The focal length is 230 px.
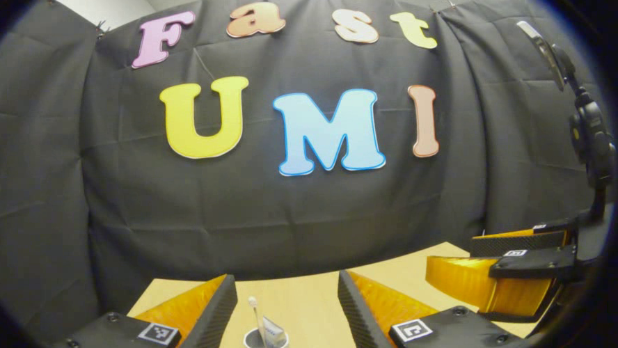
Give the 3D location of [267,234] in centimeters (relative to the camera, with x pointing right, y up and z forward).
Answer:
(-15.1, -25.8, 79.0)

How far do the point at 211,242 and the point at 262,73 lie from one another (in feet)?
2.583

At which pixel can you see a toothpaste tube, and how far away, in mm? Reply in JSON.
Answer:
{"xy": [273, 333], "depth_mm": 310}

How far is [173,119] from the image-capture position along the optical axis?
0.736m

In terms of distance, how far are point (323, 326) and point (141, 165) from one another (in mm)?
899

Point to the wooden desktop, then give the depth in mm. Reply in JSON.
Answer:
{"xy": [313, 312], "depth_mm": 485}

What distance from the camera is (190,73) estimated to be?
2.478 feet

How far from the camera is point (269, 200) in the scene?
0.795 m

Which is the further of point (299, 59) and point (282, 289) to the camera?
point (299, 59)

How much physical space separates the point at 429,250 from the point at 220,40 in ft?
4.473

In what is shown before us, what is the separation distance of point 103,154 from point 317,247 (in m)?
1.038

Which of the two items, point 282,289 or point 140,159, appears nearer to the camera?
point 282,289

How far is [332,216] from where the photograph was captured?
2.697 ft

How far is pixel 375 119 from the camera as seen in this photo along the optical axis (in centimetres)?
84.9

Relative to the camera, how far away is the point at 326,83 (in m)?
0.837

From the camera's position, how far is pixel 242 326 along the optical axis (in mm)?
411

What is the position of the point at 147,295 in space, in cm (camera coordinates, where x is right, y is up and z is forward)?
(-50.0, -44.5, 46.6)

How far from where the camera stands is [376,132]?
84.7 cm
